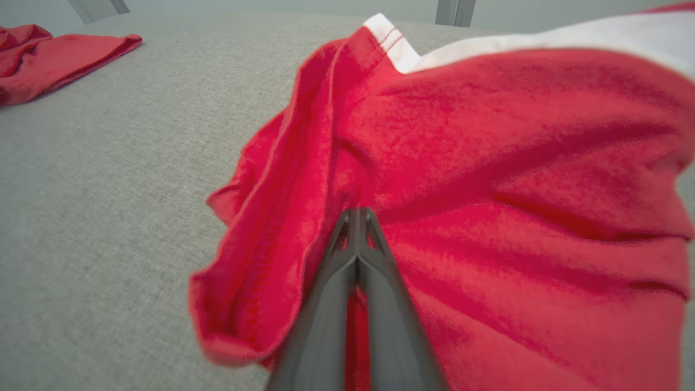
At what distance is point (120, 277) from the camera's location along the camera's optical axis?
0.375 ft

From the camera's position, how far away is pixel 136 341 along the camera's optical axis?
98 millimetres

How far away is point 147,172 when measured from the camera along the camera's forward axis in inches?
5.93

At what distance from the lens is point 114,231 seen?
0.130 m

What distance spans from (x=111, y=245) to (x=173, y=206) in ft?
0.109

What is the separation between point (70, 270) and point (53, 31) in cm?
92.3

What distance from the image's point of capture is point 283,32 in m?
0.258

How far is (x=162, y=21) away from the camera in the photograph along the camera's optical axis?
1.065 ft

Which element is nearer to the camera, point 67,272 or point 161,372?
point 161,372

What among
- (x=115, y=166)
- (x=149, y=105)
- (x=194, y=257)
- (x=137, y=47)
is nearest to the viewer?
(x=194, y=257)

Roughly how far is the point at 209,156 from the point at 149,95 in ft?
0.363

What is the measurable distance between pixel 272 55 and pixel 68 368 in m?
0.231

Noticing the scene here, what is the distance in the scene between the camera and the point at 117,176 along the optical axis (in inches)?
6.03

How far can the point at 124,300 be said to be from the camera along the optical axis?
108 mm

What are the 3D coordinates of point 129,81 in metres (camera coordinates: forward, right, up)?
(0.227, -0.190, 0.098)

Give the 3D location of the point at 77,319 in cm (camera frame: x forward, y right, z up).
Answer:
(10.7, -11.4, -5.3)

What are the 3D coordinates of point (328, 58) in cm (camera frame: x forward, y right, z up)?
(12.7, -0.9, 6.5)

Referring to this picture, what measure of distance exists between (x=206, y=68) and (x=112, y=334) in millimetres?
207

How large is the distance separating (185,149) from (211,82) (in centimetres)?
7.7

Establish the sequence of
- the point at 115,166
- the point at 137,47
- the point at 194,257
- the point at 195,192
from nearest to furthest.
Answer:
1. the point at 194,257
2. the point at 195,192
3. the point at 115,166
4. the point at 137,47

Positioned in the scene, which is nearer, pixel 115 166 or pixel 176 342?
pixel 176 342

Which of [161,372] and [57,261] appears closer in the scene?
[161,372]

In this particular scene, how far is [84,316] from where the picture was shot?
107 millimetres
